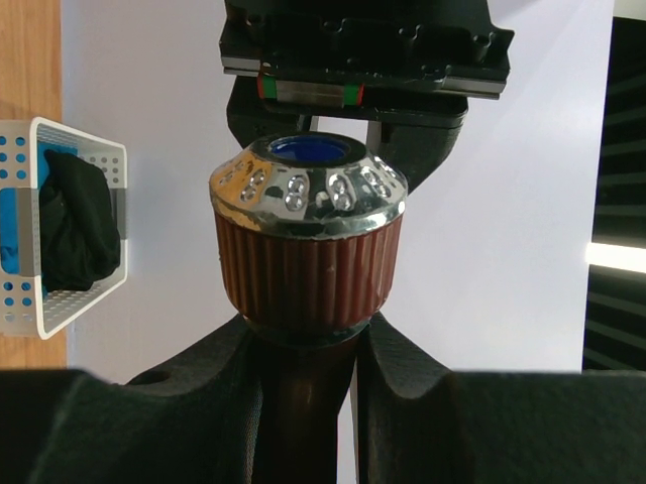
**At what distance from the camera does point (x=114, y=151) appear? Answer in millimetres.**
654 mm

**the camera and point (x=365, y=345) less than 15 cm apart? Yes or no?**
yes

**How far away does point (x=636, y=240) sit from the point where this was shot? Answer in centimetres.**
200.8 cm

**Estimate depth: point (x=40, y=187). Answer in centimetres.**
49.4 cm

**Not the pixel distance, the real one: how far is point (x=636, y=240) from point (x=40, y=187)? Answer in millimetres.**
2358 mm

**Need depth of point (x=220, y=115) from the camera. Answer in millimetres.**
694 mm

